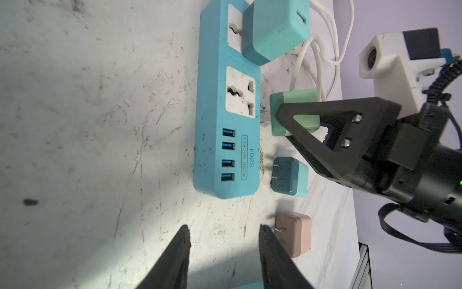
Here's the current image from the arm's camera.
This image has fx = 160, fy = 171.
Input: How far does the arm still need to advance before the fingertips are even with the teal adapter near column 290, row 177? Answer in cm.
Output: The teal adapter near column 290, row 177: 8.7 cm.
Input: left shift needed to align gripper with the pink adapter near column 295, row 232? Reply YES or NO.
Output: NO
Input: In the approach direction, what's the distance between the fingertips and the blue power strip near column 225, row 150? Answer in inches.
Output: Approximately 1.8 in.
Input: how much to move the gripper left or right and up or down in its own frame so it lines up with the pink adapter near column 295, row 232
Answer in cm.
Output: Move the gripper 8.0 cm right and 8.3 cm down.
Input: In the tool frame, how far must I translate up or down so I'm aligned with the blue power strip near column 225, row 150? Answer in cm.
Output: Shift 2.8 cm up.
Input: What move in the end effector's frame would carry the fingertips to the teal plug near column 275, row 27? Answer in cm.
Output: The TCP reaches the teal plug near column 275, row 27 after a tool-frame translation of 3.4 cm right, 10.3 cm up and 6.9 cm forward.
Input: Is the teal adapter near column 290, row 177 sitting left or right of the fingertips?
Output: From what I can see, right.
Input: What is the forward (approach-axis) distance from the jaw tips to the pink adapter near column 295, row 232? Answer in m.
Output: 0.061 m in the pointing direction.
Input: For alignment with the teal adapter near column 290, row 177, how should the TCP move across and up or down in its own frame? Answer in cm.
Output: To center the teal adapter near column 290, row 177 on the tool axis, the gripper moves 7.4 cm right and 3.0 cm down.
